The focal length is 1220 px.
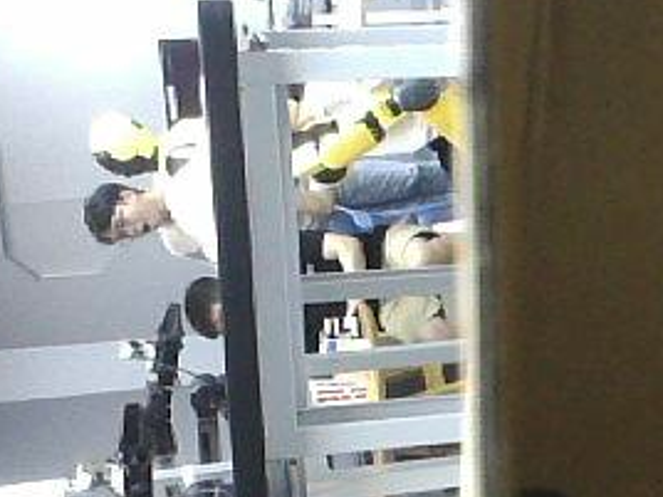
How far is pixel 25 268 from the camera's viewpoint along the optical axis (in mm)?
5330

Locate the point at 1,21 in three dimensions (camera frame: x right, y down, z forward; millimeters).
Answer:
(-1282, -895, 5038)

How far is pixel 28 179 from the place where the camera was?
17.144ft

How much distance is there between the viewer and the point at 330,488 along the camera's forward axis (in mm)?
1755

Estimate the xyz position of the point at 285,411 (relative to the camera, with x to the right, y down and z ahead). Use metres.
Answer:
(-0.060, 0.219, 1.654)

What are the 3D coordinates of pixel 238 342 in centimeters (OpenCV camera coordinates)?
(-11.9, 12.3, 162.1)

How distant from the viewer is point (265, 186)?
156.8cm

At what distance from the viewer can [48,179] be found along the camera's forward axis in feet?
17.154

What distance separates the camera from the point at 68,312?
17.719 feet

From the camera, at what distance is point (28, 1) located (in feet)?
16.481

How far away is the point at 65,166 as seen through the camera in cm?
521.6

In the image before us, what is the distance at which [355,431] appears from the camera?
1715mm
